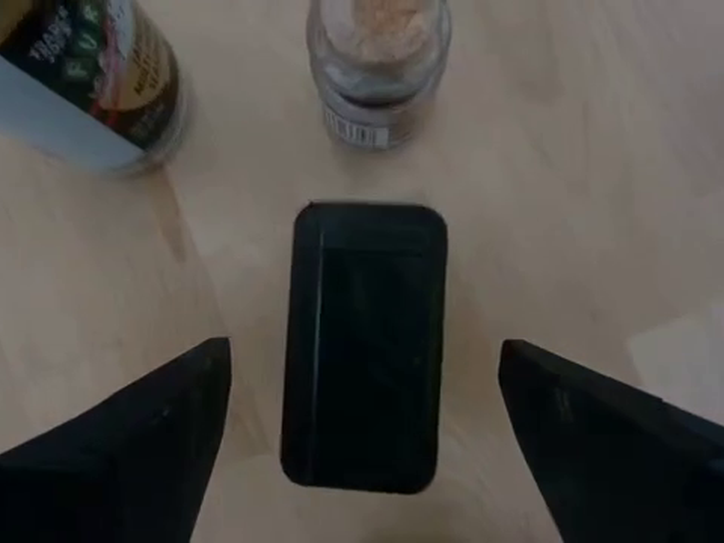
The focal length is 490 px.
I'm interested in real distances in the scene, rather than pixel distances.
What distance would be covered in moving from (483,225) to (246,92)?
0.103m

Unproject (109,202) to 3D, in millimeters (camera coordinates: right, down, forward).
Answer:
(-99, -27, 183)

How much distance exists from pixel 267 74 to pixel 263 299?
0.284 feet

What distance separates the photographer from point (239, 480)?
17.6 centimetres

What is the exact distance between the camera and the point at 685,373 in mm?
179

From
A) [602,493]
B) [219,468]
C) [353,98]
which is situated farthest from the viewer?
[219,468]

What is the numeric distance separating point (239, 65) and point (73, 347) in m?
0.127

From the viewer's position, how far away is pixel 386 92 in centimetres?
13.9

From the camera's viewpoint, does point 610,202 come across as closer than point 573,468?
No

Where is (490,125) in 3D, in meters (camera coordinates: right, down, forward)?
(0.047, -0.054, 0.185)

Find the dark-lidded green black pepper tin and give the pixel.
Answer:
(364, 347)

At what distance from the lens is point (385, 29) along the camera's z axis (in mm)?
125

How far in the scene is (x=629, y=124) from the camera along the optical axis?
7.30 inches

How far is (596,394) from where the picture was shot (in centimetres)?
8.0

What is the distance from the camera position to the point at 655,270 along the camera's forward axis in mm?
182

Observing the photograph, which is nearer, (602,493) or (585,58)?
(602,493)

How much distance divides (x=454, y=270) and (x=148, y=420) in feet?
0.438

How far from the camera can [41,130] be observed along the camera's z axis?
0.125 m
